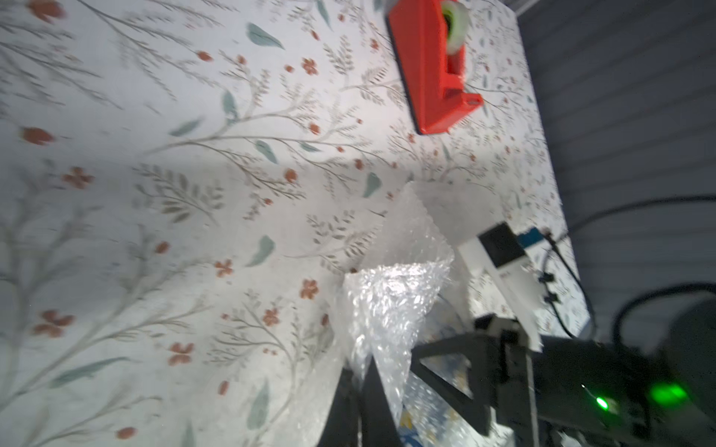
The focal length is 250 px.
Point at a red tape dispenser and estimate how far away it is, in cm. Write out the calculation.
Location: (423, 22)
Edges: (401, 69), (464, 58)
Size in the image = sqrt((464 - 401)^2 + (69 - 58)^2) = 64 px
True size ≈ 7.6 cm
Depth = focal length * true size / size in the image = 250 * 7.6 / 64 = 29.7 cm
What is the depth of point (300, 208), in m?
0.22
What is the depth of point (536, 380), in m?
0.18
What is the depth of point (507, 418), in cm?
16.8
